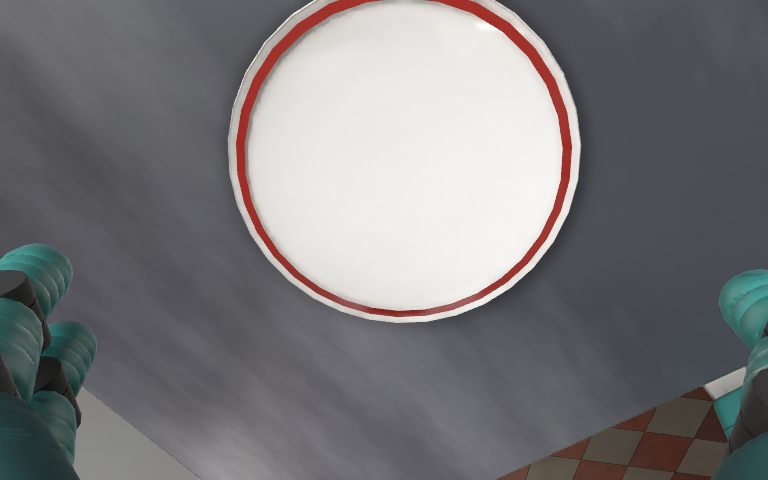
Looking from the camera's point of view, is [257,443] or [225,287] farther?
[257,443]

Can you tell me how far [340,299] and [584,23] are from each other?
0.149 m

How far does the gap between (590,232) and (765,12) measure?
9.9 centimetres

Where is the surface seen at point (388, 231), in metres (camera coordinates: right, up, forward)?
(0.002, 0.004, 0.195)

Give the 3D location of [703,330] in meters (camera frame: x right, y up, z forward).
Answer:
(0.156, -0.044, 0.214)

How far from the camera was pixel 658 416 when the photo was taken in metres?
1.238

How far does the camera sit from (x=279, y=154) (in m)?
0.180

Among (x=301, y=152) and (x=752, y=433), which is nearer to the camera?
(x=752, y=433)

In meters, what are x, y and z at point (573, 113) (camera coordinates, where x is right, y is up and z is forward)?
(0.070, 0.047, 0.162)

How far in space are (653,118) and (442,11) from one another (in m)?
0.096

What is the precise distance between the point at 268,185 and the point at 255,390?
0.128 m

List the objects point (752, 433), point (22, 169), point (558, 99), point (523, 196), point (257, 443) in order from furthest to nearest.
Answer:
point (257, 443), point (22, 169), point (523, 196), point (558, 99), point (752, 433)

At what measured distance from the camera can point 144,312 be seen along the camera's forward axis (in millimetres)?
231

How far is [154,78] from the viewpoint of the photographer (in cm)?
18.3

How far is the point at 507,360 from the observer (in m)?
0.229

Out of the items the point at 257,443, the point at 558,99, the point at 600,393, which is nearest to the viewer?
the point at 558,99

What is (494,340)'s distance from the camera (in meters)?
0.224

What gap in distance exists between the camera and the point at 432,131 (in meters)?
0.176

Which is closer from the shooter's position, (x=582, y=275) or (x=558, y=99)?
(x=558, y=99)

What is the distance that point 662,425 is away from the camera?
1.250 metres

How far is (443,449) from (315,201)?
168mm

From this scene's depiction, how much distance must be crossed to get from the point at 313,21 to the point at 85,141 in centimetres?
12.0

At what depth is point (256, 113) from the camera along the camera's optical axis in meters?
0.172
